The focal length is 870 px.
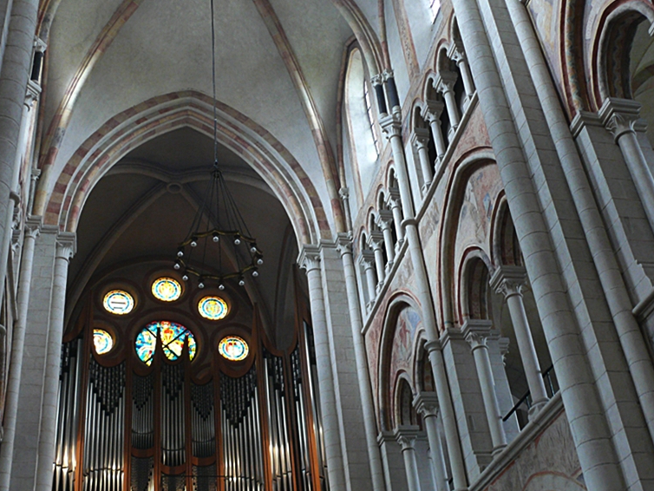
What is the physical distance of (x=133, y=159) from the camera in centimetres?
2351

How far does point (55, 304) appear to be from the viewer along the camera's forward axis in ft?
56.8

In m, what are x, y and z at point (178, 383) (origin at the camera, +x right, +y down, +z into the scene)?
(-4.36, 4.06, 25.50)

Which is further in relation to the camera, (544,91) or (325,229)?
(325,229)

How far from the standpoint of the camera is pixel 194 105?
2096 centimetres

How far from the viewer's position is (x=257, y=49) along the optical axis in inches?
789

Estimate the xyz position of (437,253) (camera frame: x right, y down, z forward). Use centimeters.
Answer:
(173, 13, 1354)

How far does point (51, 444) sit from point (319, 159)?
8434 mm

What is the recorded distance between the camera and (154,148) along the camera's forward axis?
2333 cm

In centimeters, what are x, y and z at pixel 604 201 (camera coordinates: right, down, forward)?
(299, -47, 929)

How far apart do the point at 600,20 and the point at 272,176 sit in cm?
1188

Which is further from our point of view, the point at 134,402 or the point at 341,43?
the point at 134,402

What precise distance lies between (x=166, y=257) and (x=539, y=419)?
19733mm

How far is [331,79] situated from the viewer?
783 inches

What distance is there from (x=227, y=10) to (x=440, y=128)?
7439 mm

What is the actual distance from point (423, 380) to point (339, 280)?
15.7 feet

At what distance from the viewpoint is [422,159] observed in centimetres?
1467

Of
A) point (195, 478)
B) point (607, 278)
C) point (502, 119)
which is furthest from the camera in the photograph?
point (195, 478)

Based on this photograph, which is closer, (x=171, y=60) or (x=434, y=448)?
(x=434, y=448)

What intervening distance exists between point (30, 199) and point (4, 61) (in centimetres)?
747

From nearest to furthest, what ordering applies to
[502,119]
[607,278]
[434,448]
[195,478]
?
1. [607,278]
2. [502,119]
3. [434,448]
4. [195,478]

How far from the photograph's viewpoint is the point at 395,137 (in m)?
15.6

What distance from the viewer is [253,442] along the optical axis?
2393 cm
